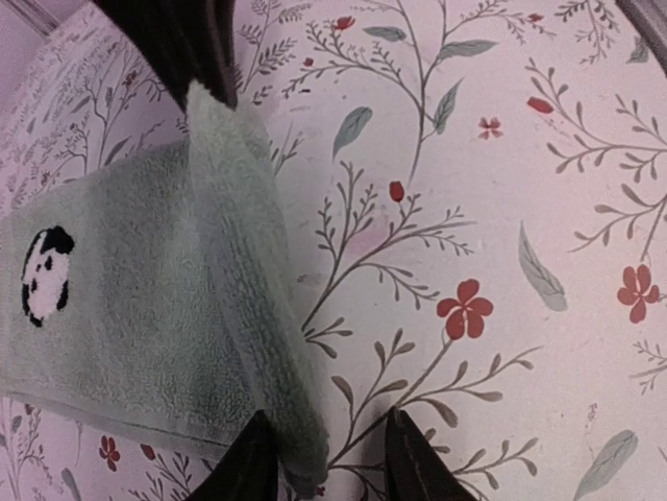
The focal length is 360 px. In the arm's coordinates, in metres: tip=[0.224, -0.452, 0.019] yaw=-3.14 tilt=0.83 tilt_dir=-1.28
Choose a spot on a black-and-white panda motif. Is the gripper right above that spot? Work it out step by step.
Black-and-white panda motif: at (45, 292)
Going straight down, the gripper lands at: (343, 419)
Gap right in the picture ≈ -0.182 m
Gap up in the picture ≈ 0.045 m
Picture right, in the arm's axes = (cos(yaw), sin(yaw)) = (cos(-3.14), sin(-3.14)) = (-1.000, -0.002)
Picture up, in the arm's axes = (-sin(yaw), cos(yaw)) = (0.002, -1.000)
Move = gap right * picture right + gap up * picture up = -0.182 * (-1.000, -0.002) + 0.045 * (0.002, -1.000) = (0.182, -0.045) m
Goal = tip + move = (0.224, -0.452) + (0.182, -0.045) = (0.406, -0.497) m
Length of the move = sqrt(0.182^2 + (-0.045)^2) = 0.187 m
Lined up (within 0.02 m)? 0.187 >= 0.02, so no
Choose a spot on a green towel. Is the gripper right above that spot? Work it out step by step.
Green towel: at (151, 331)
Going straight down, the gripper lands at: (343, 419)
Gap right in the picture ≈ -0.082 m
Gap up in the picture ≈ 0.027 m
Picture right, in the arm's axes = (cos(yaw), sin(yaw)) = (cos(-3.14), sin(-3.14)) = (-1.000, -0.002)
Picture up, in the arm's axes = (-sin(yaw), cos(yaw)) = (0.002, -1.000)
Move = gap right * picture right + gap up * picture up = -0.082 * (-1.000, -0.002) + 0.027 * (0.002, -1.000) = (0.082, -0.027) m
Goal = tip + move = (0.224, -0.452) + (0.082, -0.027) = (0.306, -0.479) m
Length of the move = sqrt(0.082^2 + (-0.027)^2) = 0.086 m
Lined up (within 0.02 m)? 0.086 >= 0.02, so no
